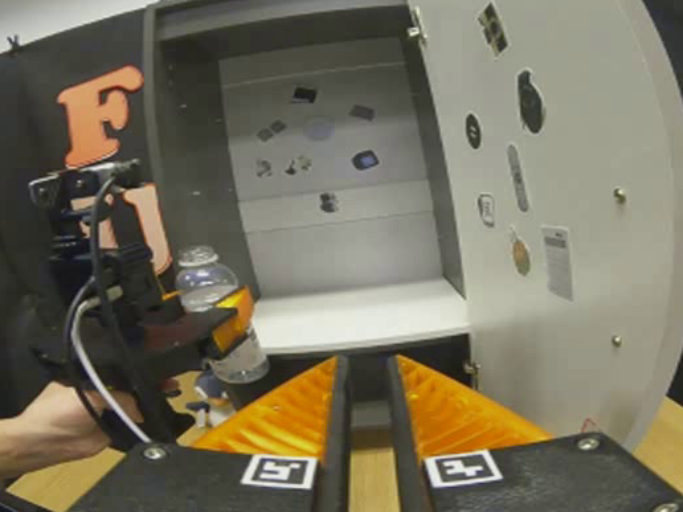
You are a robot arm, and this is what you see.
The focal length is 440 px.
Relative to the camera, the spot at pixel [332, 314] sits at a depth of 741 millimetres.
Checking the spot at pixel [459, 300] against the spot at pixel [339, 50], the one with less depth is the spot at pixel [459, 300].
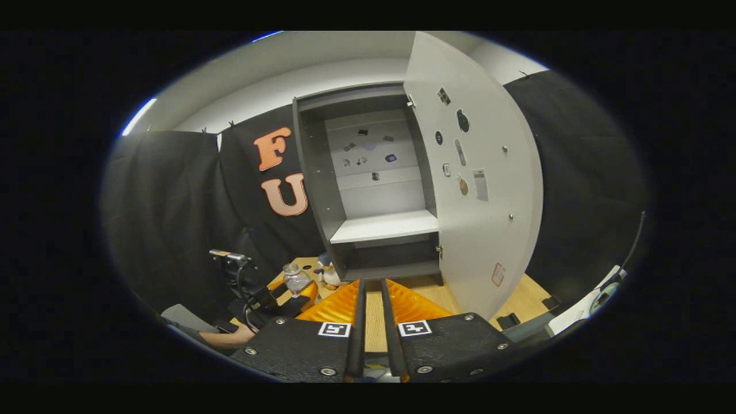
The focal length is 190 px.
Relative to the camera, the spot at pixel [391, 169] sits at a depth of 908 millimetres.
Checking the spot at pixel [361, 167] against the spot at pixel [293, 324], the one with less depth is the spot at pixel [293, 324].
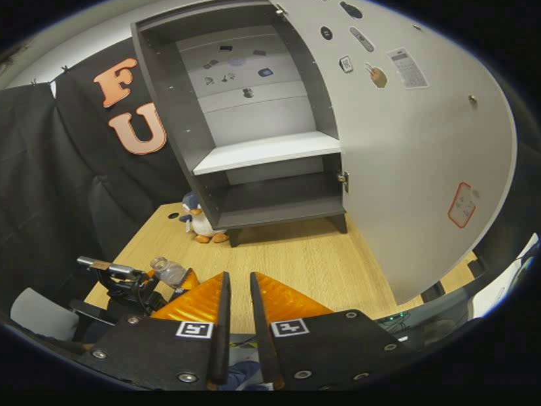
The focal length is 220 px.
Relative to the camera, the spot at pixel [288, 324] sits at a depth of 75 millimetres.
Checking the spot at pixel [324, 323] against the spot at pixel [65, 236], the one with less depth is the spot at pixel [324, 323].
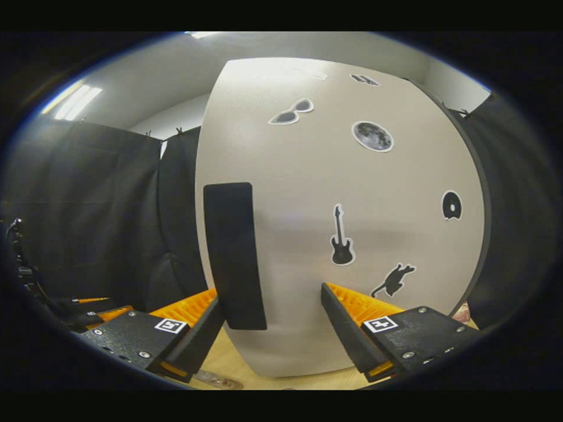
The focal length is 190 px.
Relative to the camera, the spot at pixel [229, 276] sits at a depth of 108 millimetres.
Checking the spot at pixel [119, 226] against the spot at pixel [353, 319], the one with less depth is the spot at pixel [353, 319].
